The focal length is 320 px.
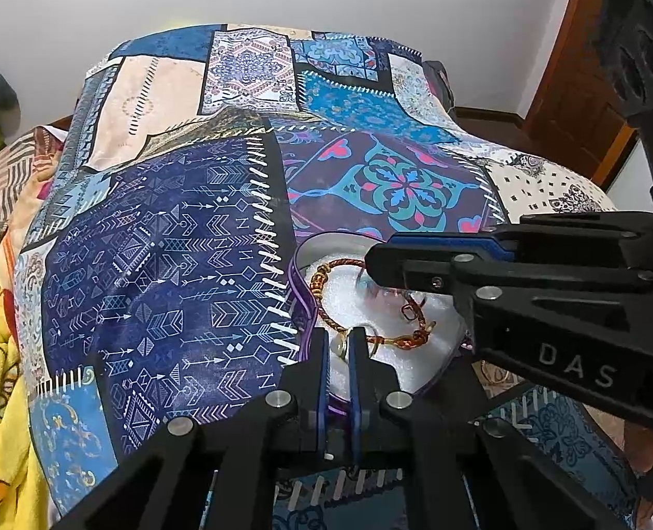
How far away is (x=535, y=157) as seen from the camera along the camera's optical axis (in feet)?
1.094

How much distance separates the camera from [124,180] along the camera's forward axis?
0.739 ft

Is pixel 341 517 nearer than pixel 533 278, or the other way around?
pixel 533 278

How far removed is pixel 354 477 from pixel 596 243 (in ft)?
0.456

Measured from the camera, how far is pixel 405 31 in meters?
1.216

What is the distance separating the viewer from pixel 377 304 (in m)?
0.163

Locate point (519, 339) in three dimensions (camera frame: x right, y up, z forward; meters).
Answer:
(0.045, -0.018, 0.064)

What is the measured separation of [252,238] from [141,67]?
48.5cm

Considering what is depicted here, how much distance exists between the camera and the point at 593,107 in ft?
3.848

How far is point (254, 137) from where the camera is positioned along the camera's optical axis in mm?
257

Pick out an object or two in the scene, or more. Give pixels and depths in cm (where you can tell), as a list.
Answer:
- box (436,367): 13.7 cm
- bracelet (327,310)
- small ring (340,346)

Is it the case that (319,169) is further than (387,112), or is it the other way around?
(387,112)

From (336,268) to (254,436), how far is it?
0.380ft

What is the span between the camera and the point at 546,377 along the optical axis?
0.058m

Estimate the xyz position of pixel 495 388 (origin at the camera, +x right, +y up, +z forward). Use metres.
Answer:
(0.102, -0.076, 0.163)

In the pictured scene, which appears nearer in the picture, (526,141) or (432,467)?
(432,467)

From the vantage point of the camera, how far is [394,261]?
0.127 meters

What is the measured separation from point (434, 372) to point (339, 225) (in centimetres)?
12.3
